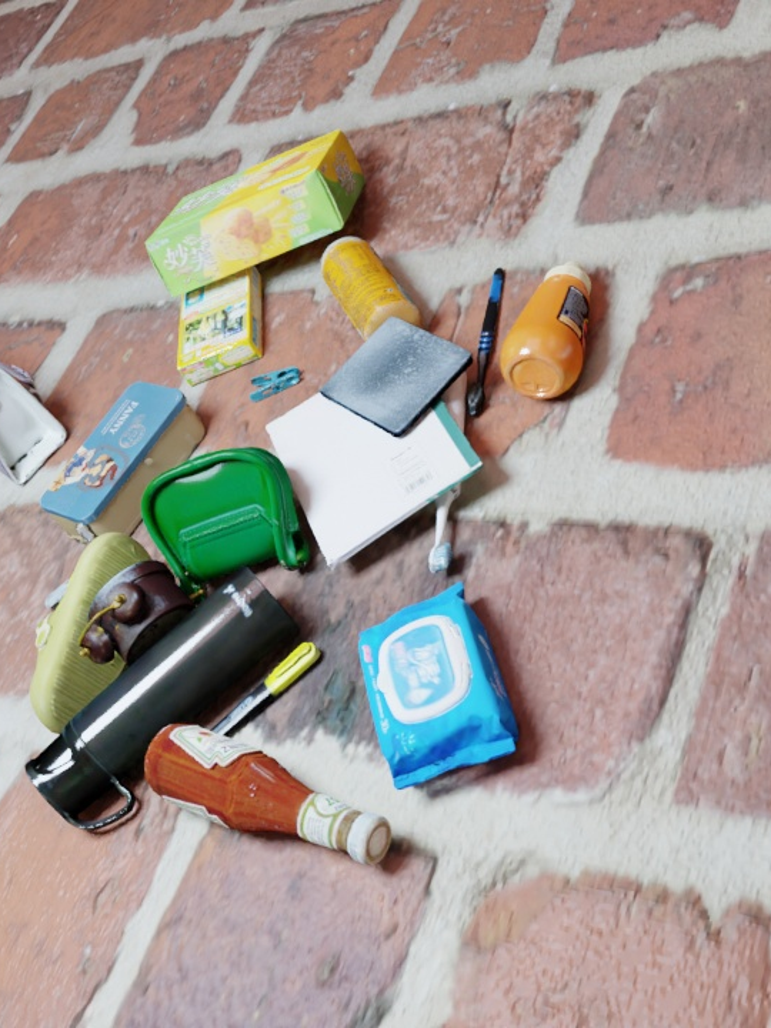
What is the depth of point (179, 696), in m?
1.025
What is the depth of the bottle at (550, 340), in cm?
110.9
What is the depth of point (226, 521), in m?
1.093
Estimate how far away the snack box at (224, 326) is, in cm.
138.9
